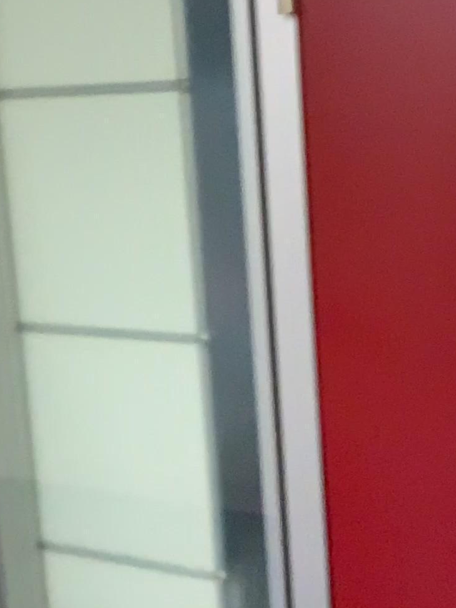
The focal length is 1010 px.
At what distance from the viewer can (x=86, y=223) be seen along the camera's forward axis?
4.70 feet

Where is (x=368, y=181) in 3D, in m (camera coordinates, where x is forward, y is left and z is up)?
(1.13, -0.16, 0.14)

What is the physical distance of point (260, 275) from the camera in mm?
1210

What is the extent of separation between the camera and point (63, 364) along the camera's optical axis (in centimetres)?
151

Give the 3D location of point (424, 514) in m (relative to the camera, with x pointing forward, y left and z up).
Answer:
(1.21, -0.23, -0.24)

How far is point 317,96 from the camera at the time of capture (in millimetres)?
1127

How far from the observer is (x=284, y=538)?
1290 millimetres

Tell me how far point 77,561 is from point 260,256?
2.17 ft

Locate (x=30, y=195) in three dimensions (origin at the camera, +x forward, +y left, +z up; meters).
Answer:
(1.46, 0.29, 0.16)

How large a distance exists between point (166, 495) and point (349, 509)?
0.34m

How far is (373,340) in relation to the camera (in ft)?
3.87

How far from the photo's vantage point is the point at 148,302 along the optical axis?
1.43 m

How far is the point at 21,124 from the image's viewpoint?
143 cm

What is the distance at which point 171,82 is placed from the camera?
132cm

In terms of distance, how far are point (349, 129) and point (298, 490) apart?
17.7 inches
